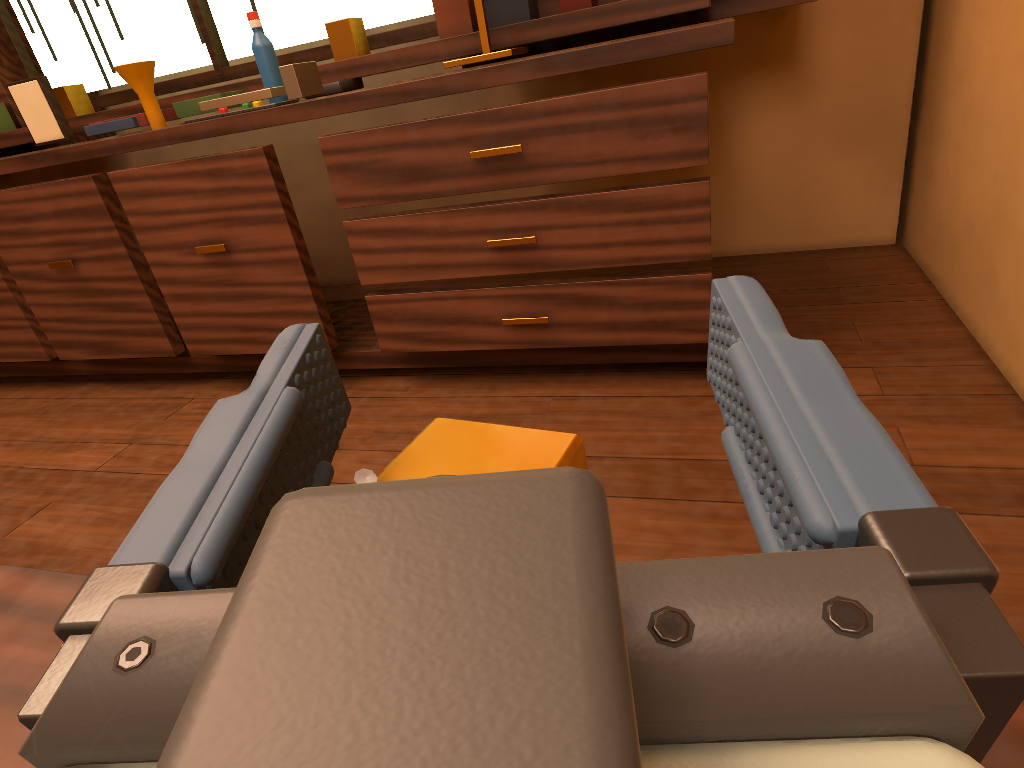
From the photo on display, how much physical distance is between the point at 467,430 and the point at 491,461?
0.68 inches

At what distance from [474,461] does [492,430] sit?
0.01 metres

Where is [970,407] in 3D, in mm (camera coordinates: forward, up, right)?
(1281, -48, 944)

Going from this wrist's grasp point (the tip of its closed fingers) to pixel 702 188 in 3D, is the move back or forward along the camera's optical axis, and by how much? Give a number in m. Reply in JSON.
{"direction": "forward", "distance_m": 1.127}

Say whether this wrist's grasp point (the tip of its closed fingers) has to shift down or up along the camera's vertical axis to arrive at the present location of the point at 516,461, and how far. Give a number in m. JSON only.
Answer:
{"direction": "down", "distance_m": 0.028}

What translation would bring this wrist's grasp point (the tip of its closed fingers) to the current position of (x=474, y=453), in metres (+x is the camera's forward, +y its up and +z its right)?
(-0.004, -0.026, -0.011)

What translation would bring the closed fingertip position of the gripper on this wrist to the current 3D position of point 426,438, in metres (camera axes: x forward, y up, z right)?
(0.007, -0.023, -0.024)

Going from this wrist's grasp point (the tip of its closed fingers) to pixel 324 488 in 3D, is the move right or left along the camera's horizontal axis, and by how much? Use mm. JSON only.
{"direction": "left", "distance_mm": 19}

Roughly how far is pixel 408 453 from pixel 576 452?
43 mm

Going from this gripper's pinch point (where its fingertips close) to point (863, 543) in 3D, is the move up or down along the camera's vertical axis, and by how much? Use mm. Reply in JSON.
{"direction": "down", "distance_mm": 30}

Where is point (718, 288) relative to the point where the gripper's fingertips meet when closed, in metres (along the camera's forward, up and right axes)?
(-0.018, 0.012, 0.045)

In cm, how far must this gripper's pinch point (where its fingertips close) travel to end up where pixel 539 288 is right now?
136.2

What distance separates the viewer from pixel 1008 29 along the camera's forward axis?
131.8cm

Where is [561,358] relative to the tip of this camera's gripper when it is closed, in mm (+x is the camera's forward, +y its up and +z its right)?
(1513, 59, 132)

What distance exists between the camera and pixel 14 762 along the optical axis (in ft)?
1.21

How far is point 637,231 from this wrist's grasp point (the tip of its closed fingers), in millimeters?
1281

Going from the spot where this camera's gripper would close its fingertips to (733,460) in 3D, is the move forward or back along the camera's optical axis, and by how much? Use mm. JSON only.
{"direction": "back", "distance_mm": 28}

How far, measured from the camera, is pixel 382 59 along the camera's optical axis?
67.32 inches

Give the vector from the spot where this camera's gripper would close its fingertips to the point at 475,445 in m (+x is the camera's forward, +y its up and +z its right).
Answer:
(-0.001, -0.025, -0.011)

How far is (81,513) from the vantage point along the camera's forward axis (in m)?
1.51
